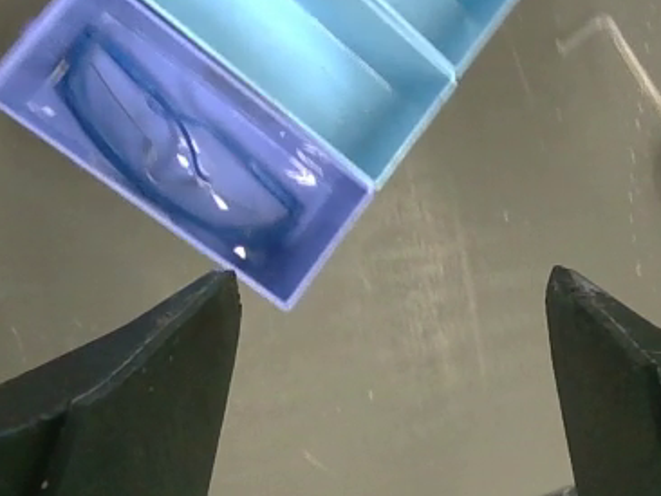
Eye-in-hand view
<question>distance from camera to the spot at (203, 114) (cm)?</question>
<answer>39.6cm.</answer>
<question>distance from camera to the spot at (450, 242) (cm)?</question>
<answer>44.4cm.</answer>
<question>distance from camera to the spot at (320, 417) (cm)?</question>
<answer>43.1cm.</answer>
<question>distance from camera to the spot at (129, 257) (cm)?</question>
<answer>39.7cm.</answer>
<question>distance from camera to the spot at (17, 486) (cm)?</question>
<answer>6.7cm.</answer>
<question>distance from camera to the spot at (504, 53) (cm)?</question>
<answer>44.5cm.</answer>
